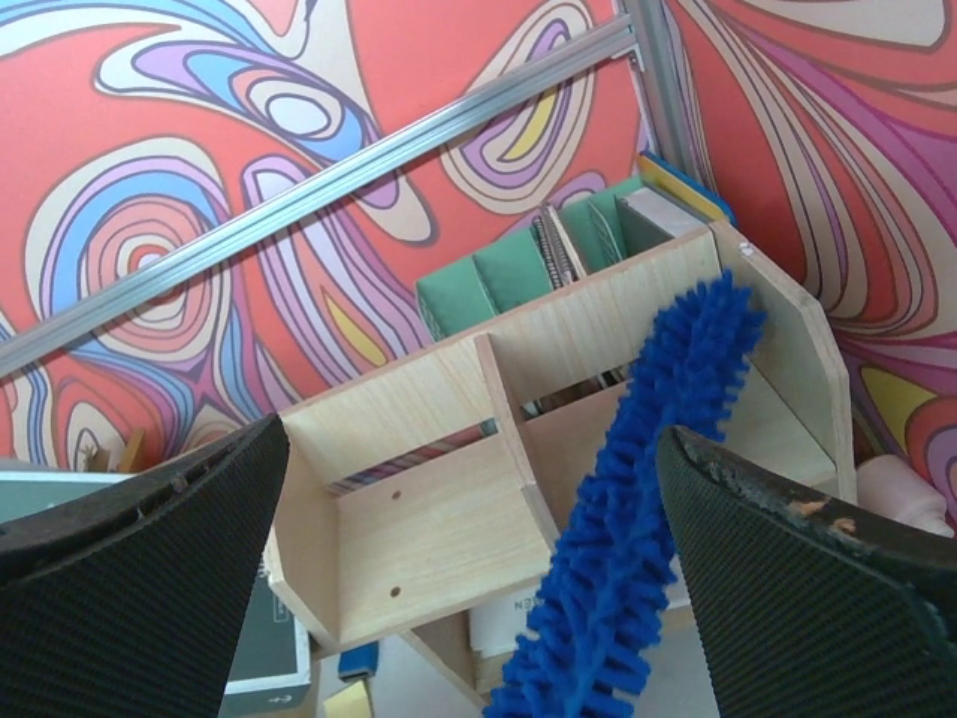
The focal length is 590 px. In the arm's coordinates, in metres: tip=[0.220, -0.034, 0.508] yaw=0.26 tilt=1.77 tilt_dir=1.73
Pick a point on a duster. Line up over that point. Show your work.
Duster: at (643, 494)
Spot straight below the gripper: below the picture
Error right in the picture ≈ 0.023 m
Error up in the picture ≈ 0.107 m
Picture right, in the arm's axes = (cos(yaw), sin(yaw)) = (cos(0.26), sin(0.26)) = (0.966, 0.257)
Picture up, in the arm's axes = (-sin(yaw), cos(yaw)) = (-0.257, 0.966)
Move = error right × picture right + error up × picture up = 0.023 × (0.966, 0.257) + 0.107 × (-0.257, 0.966) = (-0.005, 0.109) m
Target = tip + move = (0.220, -0.034) + (-0.005, 0.109) = (0.215, 0.075) m
Length of the move = √((-0.005)² + 0.109²) = 0.109 m
Lined up before moving (within 0.02 m)? 0.109 ≥ 0.02, so no
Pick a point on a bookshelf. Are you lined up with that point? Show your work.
Bookshelf: at (434, 509)
Spot straight below the gripper: below the picture
Error right in the picture ≈ -0.149 m
Error up in the picture ≈ 0.208 m
Picture right, in the arm's axes = (cos(yaw), sin(yaw)) = (cos(0.26), sin(0.26)) = (0.966, 0.257)
Picture up, in the arm's axes = (-sin(yaw), cos(yaw)) = (-0.257, 0.966)
Move = error right × picture right + error up × picture up = -0.149 × (0.966, 0.257) + 0.208 × (-0.257, 0.966) = (-0.197, 0.163) m
Target = tip + move = (0.220, -0.034) + (-0.197, 0.163) = (0.023, 0.129) m
Length of the move = √((-0.197)² + 0.163²) = 0.256 m
Lined up (within 0.02 m)? 0.256 ≥ 0.02, so no
